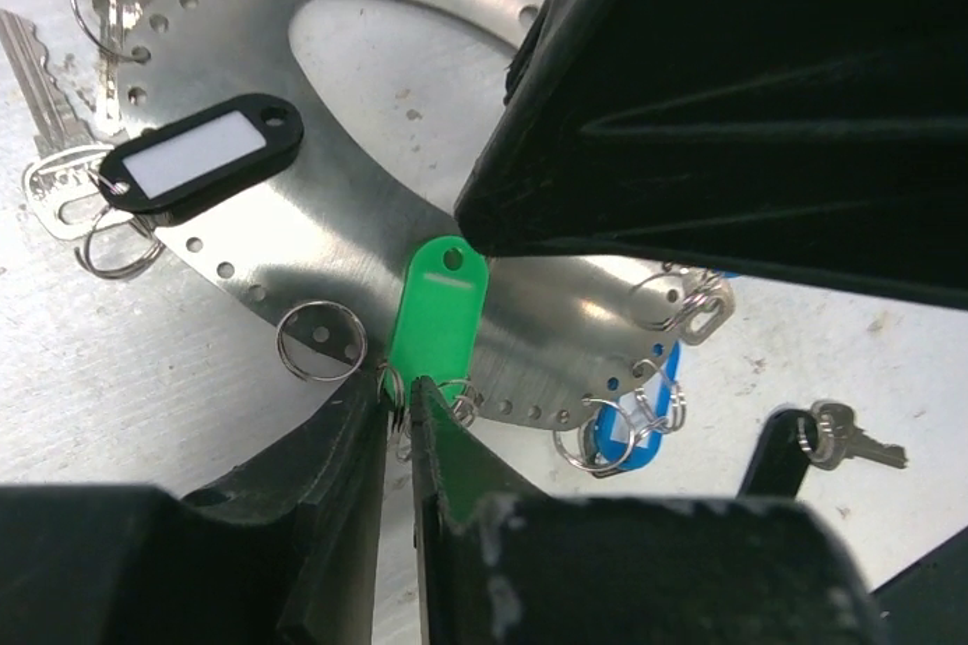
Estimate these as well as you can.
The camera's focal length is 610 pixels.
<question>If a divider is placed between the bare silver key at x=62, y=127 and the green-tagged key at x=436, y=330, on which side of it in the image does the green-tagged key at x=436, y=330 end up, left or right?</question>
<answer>right</answer>
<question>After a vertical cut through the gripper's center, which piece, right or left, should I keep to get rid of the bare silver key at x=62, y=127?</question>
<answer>right</answer>
